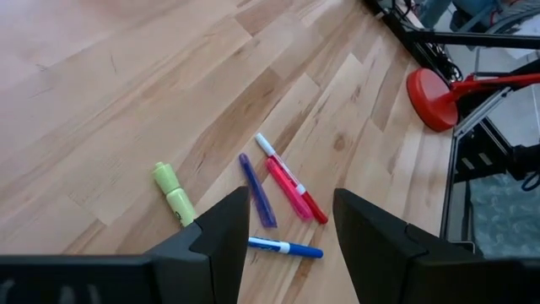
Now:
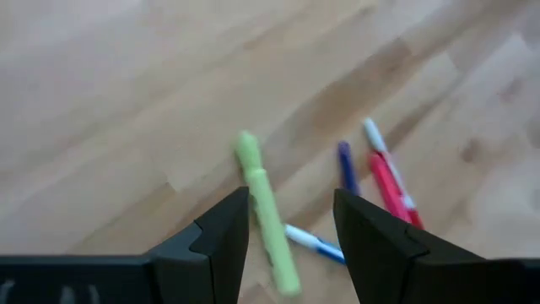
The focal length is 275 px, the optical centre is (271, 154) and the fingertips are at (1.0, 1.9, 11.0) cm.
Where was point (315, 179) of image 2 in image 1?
[226, 188]
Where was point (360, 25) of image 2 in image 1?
[237, 63]
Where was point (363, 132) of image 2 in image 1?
[256, 144]
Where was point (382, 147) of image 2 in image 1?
[273, 152]
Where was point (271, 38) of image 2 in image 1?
[165, 84]
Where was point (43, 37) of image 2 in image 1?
out of view
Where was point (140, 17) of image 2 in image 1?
[41, 83]
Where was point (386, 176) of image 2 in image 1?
[281, 173]
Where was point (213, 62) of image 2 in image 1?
[118, 111]
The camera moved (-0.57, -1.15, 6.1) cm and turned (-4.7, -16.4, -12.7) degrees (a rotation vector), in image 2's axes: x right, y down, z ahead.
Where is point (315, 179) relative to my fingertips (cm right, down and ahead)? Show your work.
Same point in image 1: (226, 188)
Lens distortion: small
Corrected for the turn = (226, 188) rotated by (4.7, 16.4, 12.7) degrees = (301, 163)
Parallax in y = 163 - 179 = -16 px
Pixels from centre = 163 - 154 = 9 px
Depth = (focal length · move down - pixels from centre · move ahead) / parallax = (275 · (-1.15) - 9 · 6.1) / (-16) = (-316.25 - 54.9) / (-16) = -371.15 / (-16) = 23.2 cm
Right of the camera = (x - centre x) · depth / focal length = (315 - 271) · 23.2 / 275 = 3.7 cm
Down from the camera = (y - centre y) · depth / focal length = (179 - 154) · 23.2 / 275 = 2.1 cm
Offset = (right, down, depth) - fingertips = (3.7, 2.1, 23.2) - (1.0, 1.9, 11.0) = (2.7, 0.2, 12.2) cm
Between the fingers? no
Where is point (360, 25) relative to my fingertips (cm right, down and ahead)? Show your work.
Same point in image 1: (237, 63)
Lens distortion: small, but the point shifts too little to triangulate reliably
Depth ≈ 27.6 cm
Right of the camera ≈ 9.0 cm
Down from the camera ≈ -13.1 cm
Offset = (right, down, depth) - fingertips = (9.0, -13.1, 27.6) - (1.0, 1.9, 11.0) = (8.0, -15.0, 16.6) cm
Between the fingers? no
